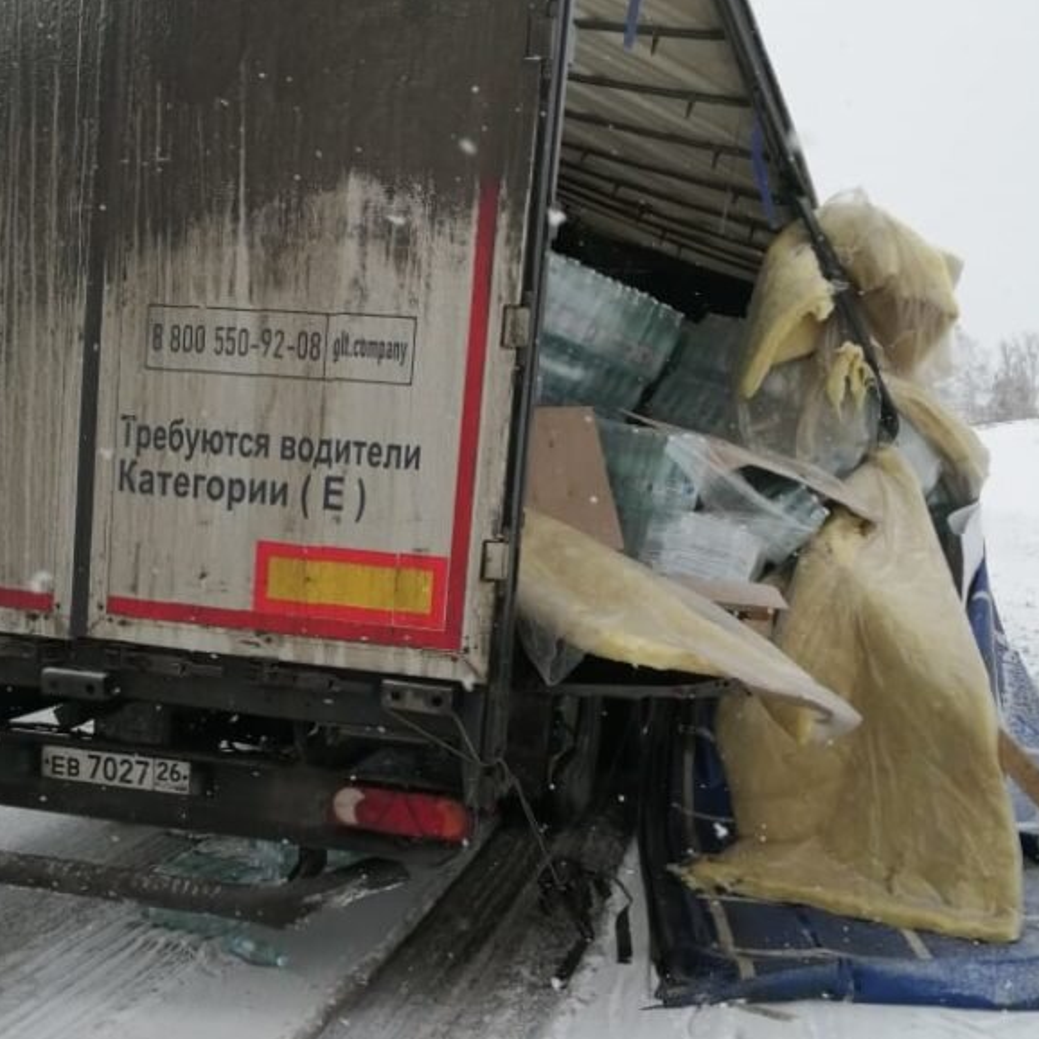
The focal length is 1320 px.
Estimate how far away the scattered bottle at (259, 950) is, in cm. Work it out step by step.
Edges: (223, 947), (287, 956)
True size ~ 23.9 cm
Apparent size = sqrt((287 - 223)**2 + (956 - 947)**2) = 65 px
Distance = focal length * true size / apparent size = 1320 * 23.9 / 65 = 485.4 cm
